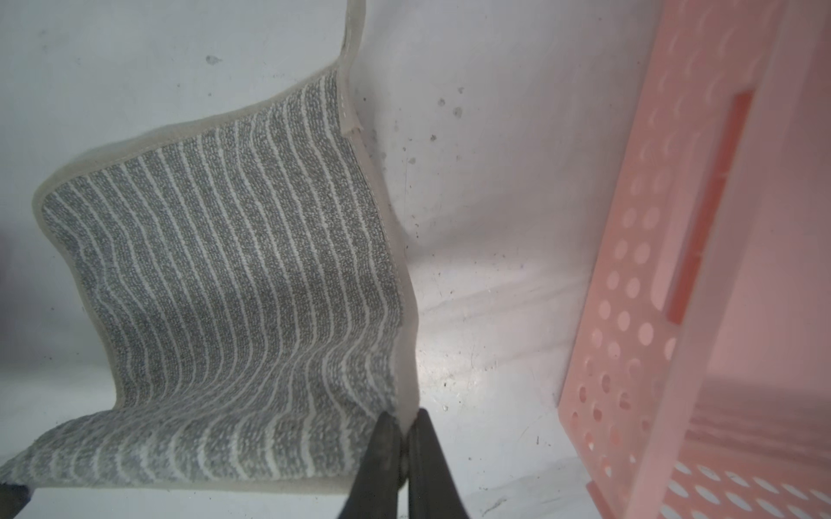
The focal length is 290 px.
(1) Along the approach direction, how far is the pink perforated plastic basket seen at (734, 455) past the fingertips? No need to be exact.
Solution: That'd be 0.04 m.
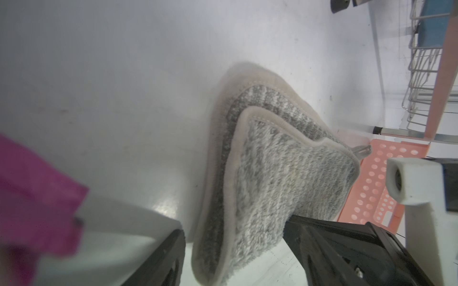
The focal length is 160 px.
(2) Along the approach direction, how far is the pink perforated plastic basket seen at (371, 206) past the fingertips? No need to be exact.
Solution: That'd be 0.14 m.
